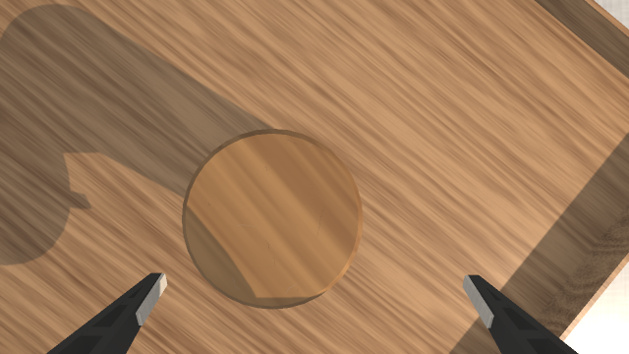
(1) if the hand moves 1 inch straight ahead, does it still fall short of the tray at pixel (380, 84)
(A) Yes
(B) No
Solution: A
(2) From the wrist cam's point of view, where is the tray relative to the gripper's aim, horizontally and vertically?
(A) right 1.2 inches, up 2.4 inches
(B) left 1.2 inches, down 2.4 inches
(C) right 1.2 inches, down 2.4 inches
(D) left 1.2 inches, up 2.4 inches
Solution: A
(3) Estimate how much forward motion is left before the fingertips come level with the spot at pixel (429, 325).
Solution: 0.8 inches
(4) Work out where to send the fingers, relative to themselves, to reach the cylinder.
(A) left 0.4 inches, down 1.5 inches, back 0.9 inches
(B) left 0.4 inches, up 1.5 inches, back 0.9 inches
Solution: B
(5) How far must I push the gripper forward so the fingertips line up with the spot at pixel (466, 110)?
(A) 2.2 inches
(B) 1.2 inches
Solution: A
